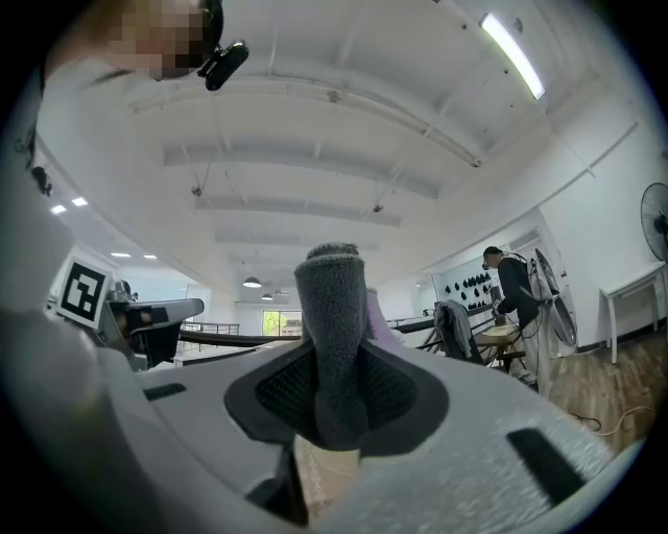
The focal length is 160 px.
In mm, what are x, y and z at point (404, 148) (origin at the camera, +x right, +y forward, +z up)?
(1150, 2171, 1896)

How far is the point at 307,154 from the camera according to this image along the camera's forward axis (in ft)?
7.632

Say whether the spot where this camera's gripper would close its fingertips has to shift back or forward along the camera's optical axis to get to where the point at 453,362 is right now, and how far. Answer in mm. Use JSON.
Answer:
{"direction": "back", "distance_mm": 49}

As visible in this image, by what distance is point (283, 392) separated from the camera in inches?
2.49

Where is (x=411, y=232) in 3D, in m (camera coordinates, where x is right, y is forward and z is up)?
(2.010, 3.876, 0.784)

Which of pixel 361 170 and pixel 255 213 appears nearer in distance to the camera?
pixel 361 170

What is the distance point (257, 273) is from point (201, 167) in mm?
4334

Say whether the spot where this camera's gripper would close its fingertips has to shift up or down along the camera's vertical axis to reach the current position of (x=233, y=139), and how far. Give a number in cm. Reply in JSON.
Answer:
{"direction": "up", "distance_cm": 197.6}

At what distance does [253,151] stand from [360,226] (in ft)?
10.354

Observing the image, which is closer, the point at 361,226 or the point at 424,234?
the point at 424,234

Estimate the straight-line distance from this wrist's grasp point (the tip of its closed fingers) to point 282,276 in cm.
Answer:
658.6

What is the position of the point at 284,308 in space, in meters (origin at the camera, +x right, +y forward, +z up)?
(-2.133, 6.202, -1.939)

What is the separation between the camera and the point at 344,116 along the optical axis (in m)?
1.699

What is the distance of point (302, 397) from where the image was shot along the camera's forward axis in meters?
0.079

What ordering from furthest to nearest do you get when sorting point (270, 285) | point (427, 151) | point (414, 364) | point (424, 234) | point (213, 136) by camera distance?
point (270, 285)
point (424, 234)
point (427, 151)
point (213, 136)
point (414, 364)

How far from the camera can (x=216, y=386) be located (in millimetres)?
42

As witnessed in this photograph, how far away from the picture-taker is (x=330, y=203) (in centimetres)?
358.9

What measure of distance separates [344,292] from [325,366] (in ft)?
0.172

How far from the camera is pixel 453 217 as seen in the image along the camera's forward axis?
270.3 centimetres

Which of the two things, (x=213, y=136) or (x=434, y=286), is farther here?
(x=434, y=286)

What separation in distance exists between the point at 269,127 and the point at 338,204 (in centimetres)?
219.5

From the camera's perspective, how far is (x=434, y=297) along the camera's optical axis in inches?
180.51

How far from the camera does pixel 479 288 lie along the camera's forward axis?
3.523 metres

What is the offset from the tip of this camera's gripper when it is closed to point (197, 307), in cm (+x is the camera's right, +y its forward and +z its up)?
(-20.0, 7.9, -1.5)

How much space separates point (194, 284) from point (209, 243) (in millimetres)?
1637

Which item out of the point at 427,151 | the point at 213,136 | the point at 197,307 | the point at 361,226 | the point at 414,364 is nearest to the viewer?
the point at 414,364

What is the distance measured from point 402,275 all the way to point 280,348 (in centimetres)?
458.5
